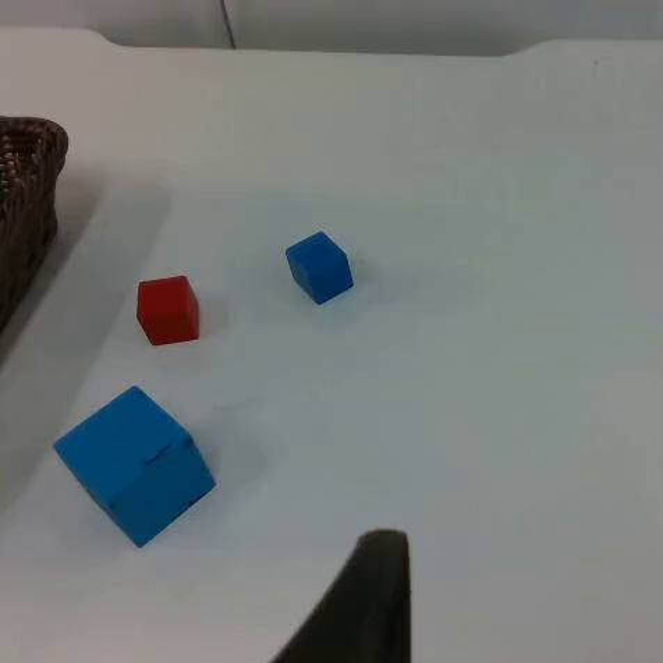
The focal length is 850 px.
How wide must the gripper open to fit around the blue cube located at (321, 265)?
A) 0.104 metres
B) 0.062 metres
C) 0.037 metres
C
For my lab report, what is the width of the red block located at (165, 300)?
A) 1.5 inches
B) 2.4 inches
A
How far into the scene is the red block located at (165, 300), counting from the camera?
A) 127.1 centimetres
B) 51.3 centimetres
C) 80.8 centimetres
B
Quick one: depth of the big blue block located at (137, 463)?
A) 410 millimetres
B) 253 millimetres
A
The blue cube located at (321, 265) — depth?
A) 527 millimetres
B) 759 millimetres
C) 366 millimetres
A
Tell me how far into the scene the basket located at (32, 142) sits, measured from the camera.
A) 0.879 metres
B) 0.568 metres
B
